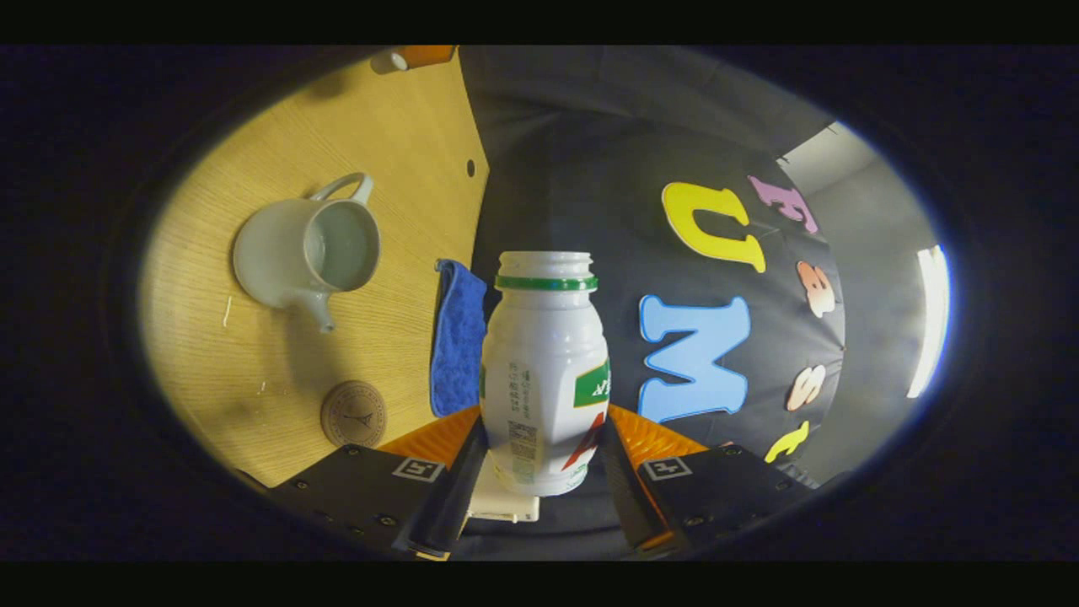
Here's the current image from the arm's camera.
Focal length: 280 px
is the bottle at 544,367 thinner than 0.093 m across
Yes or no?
Yes
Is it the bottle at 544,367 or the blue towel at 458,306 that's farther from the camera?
The blue towel sits farther back.
